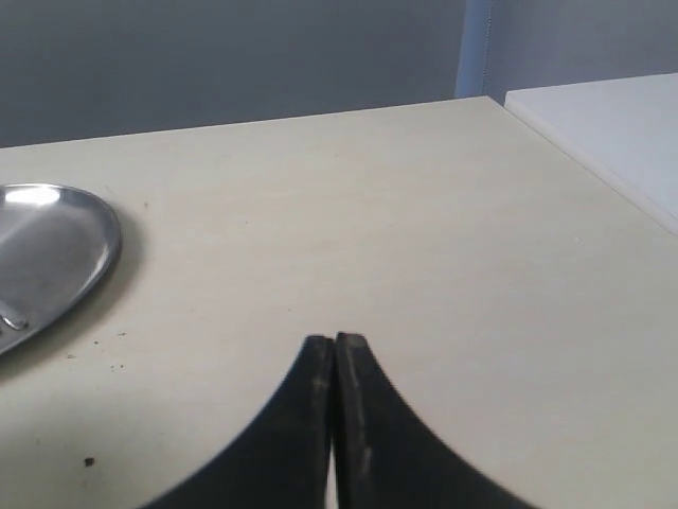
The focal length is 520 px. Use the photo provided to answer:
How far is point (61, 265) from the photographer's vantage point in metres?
0.421

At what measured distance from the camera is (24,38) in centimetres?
75.7

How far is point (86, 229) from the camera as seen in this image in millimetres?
456

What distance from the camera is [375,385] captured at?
9.2cm

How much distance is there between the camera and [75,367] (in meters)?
0.341

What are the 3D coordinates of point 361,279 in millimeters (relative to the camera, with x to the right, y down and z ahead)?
(19, 37, 399)

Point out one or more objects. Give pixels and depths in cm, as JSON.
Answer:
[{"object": "plate", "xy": [52, 261], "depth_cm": 42.7}]

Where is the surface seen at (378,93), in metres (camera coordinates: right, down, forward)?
(0.071, -0.239, 0.907)

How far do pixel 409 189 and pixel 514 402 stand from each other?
245mm

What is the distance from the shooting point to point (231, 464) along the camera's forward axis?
0.068m

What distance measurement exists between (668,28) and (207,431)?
73.5cm

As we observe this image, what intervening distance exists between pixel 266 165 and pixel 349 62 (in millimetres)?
386

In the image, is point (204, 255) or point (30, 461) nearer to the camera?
point (30, 461)

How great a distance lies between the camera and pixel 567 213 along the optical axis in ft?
1.504

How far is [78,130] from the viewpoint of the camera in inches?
33.19

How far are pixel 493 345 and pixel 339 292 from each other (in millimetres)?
114

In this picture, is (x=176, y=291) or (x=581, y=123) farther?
(x=581, y=123)

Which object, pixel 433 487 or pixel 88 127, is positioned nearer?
pixel 433 487
